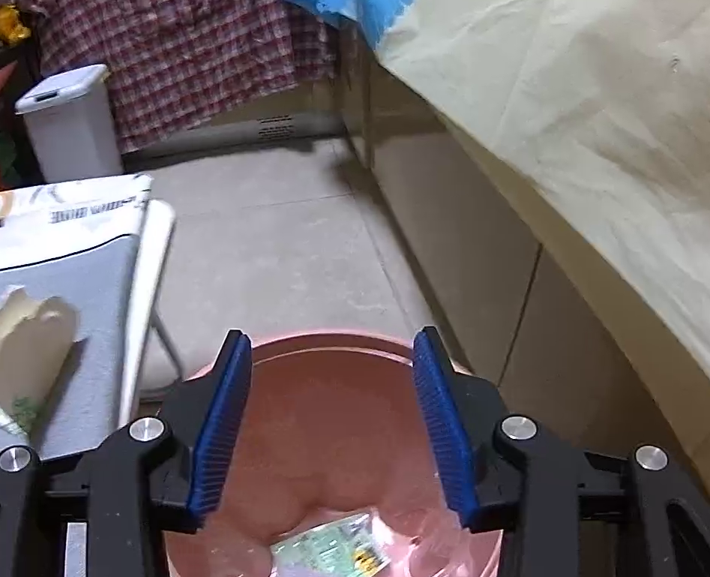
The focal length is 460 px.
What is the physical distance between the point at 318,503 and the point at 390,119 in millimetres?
584

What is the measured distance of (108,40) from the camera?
0.93 metres

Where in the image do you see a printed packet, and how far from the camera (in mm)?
(339,557), 451 mm

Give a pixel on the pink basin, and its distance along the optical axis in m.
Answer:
[331,385], 0.388 m

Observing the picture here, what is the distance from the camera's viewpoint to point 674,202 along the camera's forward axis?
0.14 metres

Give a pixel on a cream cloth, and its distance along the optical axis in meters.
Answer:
[669, 77], 0.127 meters

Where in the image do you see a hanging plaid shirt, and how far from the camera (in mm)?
[166, 2], 914 mm

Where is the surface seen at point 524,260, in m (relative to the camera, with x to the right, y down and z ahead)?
(0.147, -0.021, 0.382)

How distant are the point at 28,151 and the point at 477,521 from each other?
1.36 m

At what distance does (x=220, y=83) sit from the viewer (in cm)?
108.6

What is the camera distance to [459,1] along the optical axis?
0.959ft

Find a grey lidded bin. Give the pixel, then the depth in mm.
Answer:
(68, 122), 860 mm

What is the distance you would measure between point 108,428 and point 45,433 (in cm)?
4.9

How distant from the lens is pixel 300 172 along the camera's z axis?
1.17 meters

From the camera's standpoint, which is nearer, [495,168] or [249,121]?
[495,168]

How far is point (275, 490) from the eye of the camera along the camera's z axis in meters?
0.45

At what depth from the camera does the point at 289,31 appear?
3.288 ft

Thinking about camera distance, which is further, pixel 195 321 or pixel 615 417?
pixel 195 321

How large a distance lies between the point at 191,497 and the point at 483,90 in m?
0.27

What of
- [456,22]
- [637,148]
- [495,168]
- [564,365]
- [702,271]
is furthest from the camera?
[564,365]

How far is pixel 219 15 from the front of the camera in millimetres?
974

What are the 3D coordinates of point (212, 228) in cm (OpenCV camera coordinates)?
(-31.5, -12.9, 98.1)
